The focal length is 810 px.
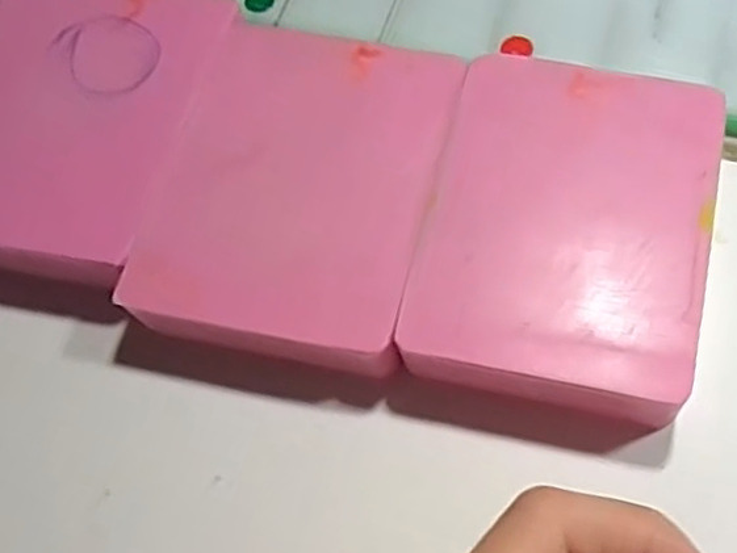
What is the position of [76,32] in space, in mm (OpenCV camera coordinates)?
(-92, -78, 278)

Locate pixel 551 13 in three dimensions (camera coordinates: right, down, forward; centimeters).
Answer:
(6.4, -9.2, 27.9)

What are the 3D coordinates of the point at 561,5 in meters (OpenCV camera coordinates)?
(0.068, -0.096, 0.280)

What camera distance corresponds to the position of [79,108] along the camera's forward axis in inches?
10.37

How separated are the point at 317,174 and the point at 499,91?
61 mm

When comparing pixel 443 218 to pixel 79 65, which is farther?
pixel 79 65

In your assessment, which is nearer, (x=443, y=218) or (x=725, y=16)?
(x=443, y=218)

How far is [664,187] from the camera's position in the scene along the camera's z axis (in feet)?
0.735

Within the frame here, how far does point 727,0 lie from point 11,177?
239 mm

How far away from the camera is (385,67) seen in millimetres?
257

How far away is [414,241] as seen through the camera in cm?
22.8

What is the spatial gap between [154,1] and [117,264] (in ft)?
0.316

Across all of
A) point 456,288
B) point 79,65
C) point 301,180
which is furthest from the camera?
point 79,65

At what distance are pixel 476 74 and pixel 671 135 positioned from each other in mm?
63

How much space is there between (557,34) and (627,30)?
2.4 centimetres

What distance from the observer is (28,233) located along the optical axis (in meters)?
0.250

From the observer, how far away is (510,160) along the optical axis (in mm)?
234

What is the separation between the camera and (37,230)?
9.82 inches

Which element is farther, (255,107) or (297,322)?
(255,107)

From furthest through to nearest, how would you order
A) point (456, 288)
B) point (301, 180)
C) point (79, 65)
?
point (79, 65)
point (301, 180)
point (456, 288)

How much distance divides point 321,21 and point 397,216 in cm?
9.8

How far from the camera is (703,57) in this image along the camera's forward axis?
26.1cm

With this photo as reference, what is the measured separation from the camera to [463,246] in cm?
22.5
